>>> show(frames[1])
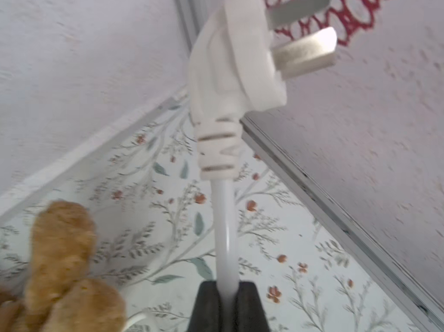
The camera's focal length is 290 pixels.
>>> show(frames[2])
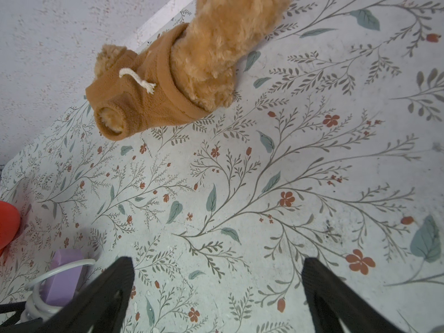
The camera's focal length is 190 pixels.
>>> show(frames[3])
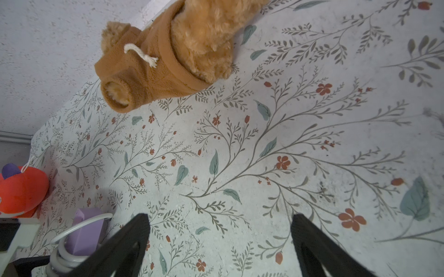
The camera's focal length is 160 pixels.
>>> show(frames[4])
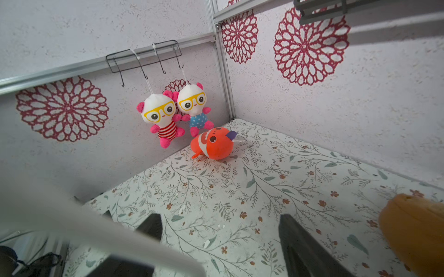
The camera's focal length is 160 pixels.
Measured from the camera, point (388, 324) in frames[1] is 33.0 cm away.
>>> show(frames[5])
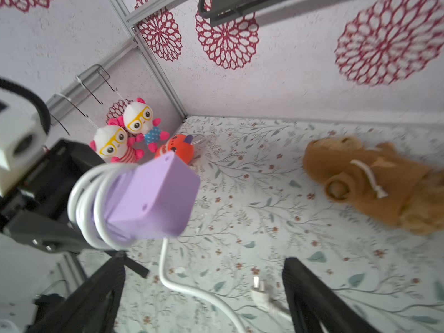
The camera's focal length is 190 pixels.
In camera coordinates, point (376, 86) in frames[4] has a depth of 35.5 cm.
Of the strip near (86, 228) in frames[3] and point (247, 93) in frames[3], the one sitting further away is the strip near (86, 228) in frames[3].
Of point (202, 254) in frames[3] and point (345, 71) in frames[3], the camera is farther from point (202, 254) in frames[3].
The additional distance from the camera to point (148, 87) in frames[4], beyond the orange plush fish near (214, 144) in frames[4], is 11.0 cm.
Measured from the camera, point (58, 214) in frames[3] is 39.3 cm away.
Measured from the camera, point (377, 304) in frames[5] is 31.8 cm away.
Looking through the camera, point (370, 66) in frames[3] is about 15.9 cm away.
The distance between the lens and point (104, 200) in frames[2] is 33.2 cm.
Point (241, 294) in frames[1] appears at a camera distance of 8.8 cm.
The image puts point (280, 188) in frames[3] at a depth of 17.7 cm.
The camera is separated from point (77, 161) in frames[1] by 48.2 cm.
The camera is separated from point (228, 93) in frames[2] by 23.4 cm.
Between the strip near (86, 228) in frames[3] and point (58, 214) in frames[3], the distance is 22.9 cm.
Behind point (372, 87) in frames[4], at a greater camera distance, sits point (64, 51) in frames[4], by 9.0 cm.
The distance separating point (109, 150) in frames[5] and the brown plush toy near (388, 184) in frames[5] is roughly 74.4 cm.
